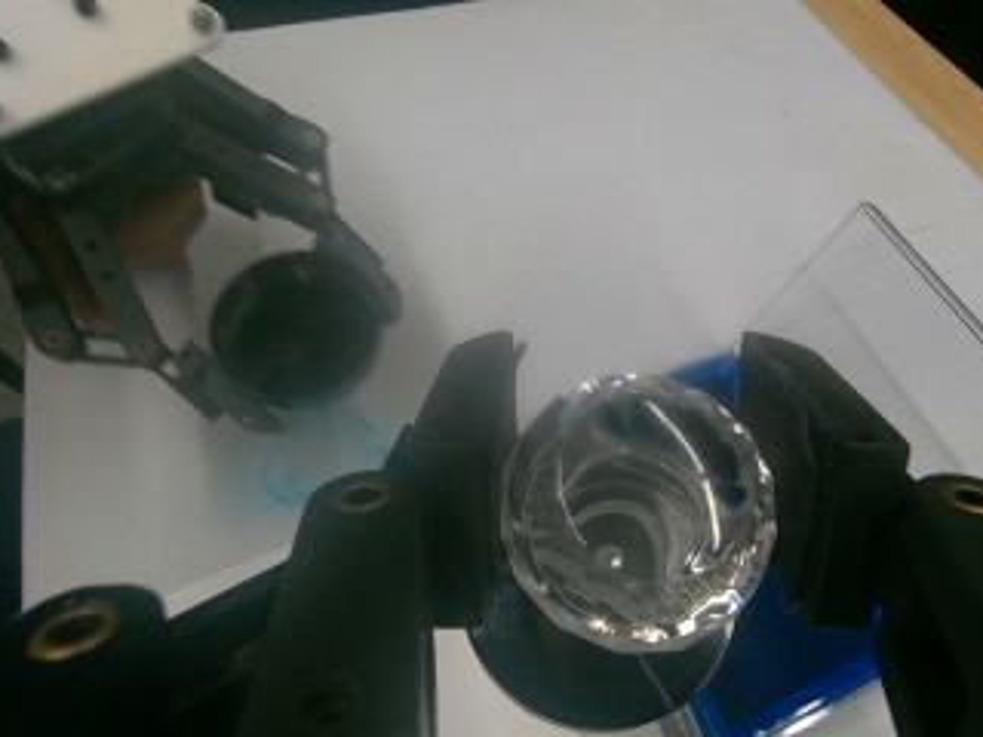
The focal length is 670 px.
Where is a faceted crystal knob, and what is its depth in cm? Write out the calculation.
Location: (640, 483)
Edge pixels: (637, 379), (637, 652)
Size in the image = 652 − 379 = 273 px
Real size ≈ 3.3 cm
Distance from the camera = focal length × real size ÷ size in the image = 670 × 3.3 ÷ 273 = 8.1 cm
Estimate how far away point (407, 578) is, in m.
0.060
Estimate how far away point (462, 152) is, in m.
0.365
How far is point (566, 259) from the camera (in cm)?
33.0
